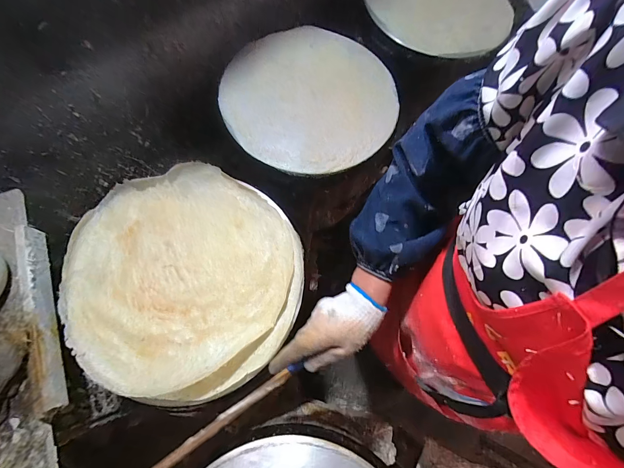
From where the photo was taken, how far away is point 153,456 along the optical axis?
1.20m

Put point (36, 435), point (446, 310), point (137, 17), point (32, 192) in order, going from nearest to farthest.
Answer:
point (446, 310) → point (36, 435) → point (137, 17) → point (32, 192)

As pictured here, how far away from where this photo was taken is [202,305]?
1.630ft

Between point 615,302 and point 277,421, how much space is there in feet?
1.95

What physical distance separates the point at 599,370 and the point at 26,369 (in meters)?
0.71

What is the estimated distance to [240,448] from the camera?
1.454 feet

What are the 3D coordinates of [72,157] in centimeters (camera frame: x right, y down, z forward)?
(-58.4, -18.7, 73.0)

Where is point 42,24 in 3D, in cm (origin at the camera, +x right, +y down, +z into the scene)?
(-45.9, -35.8, 50.8)

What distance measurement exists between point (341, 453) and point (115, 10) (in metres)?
0.85

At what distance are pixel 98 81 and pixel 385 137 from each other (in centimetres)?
62.7

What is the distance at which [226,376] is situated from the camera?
0.48m

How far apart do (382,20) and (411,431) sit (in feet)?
4.66

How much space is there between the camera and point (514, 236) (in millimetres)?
244

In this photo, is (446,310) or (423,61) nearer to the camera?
(446,310)

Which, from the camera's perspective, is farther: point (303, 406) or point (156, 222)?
point (303, 406)

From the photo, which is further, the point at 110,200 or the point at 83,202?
the point at 83,202

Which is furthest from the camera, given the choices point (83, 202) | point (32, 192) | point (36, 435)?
point (83, 202)

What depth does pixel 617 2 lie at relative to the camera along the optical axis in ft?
0.55

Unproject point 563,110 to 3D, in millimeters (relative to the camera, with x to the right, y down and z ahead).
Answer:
(162, -80, 197)

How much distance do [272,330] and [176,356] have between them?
15.1cm

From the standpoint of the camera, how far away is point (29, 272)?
51.8cm

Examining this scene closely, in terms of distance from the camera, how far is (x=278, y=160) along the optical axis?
618mm

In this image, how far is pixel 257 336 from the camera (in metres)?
0.48
